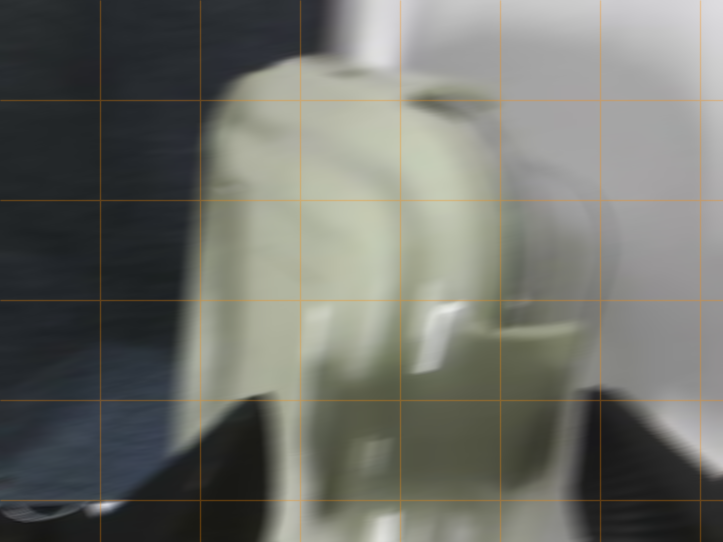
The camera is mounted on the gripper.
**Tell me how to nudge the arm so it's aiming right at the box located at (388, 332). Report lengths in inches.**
0.2in to the left; 1.0in up

